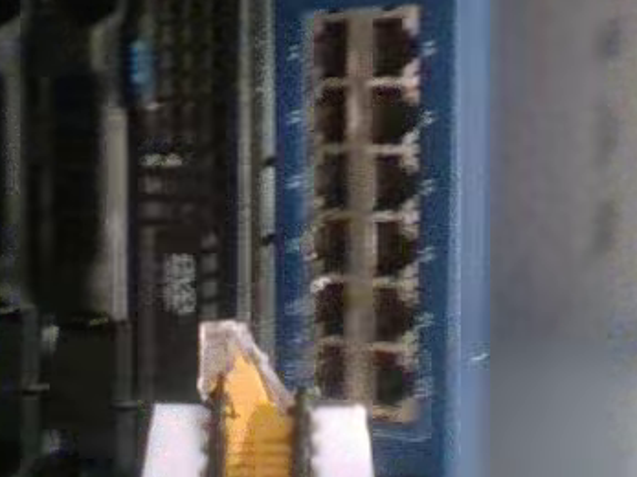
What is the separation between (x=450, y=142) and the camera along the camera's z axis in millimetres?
229

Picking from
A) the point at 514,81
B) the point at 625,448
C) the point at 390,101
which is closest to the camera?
the point at 390,101

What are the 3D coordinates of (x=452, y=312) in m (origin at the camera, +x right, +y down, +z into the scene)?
(0.028, 0.015, 0.234)

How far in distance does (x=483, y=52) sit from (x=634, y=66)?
5.65 inches

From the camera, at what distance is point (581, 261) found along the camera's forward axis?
0.322 metres

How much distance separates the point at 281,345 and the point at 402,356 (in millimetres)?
29

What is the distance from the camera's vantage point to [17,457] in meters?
0.276

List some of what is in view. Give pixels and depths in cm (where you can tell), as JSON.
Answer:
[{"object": "blue switch", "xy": [375, 105], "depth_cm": 23.5}, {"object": "cable", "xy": [252, 459]}]

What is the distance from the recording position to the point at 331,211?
0.798 ft

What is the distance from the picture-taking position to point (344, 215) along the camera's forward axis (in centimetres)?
24.2

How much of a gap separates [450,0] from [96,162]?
89mm

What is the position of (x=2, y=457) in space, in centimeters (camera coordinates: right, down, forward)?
(-7.8, 5.4, 27.8)

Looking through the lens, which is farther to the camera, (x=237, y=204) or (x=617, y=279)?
(x=617, y=279)

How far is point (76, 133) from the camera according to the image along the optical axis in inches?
10.08

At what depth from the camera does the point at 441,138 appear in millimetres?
230

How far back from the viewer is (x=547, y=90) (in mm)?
281

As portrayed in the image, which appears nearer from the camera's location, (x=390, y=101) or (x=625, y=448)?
(x=390, y=101)

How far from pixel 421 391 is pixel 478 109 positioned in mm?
61
